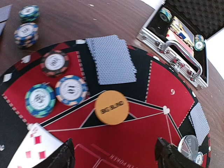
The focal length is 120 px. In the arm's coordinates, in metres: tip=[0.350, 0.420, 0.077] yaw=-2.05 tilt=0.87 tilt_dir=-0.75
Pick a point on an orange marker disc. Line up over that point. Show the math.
Orange marker disc: at (111, 107)
Spot straight below the gripper: (102, 141)
Error right in the picture ~ 0.012 m
Error up in the picture ~ 0.047 m
Picture right, in the arm's axes = (cos(yaw), sin(yaw)) = (cos(-2.05), sin(-2.05)) = (-0.461, -0.887)
Picture up, in the arm's axes = (-sin(yaw), cos(yaw)) = (0.887, -0.461)
Move = error right * picture right + error up * picture up = 0.012 * (-0.461, -0.887) + 0.047 * (0.887, -0.461) = (0.036, -0.032) m
New position = tip + move = (0.350, 0.420) + (0.036, -0.032) = (0.386, 0.388) m
Distance to move = sqrt(0.036**2 + (-0.032)**2) = 0.048 m
Lined up already (within 0.02 m)? 0.048 >= 0.02, so no
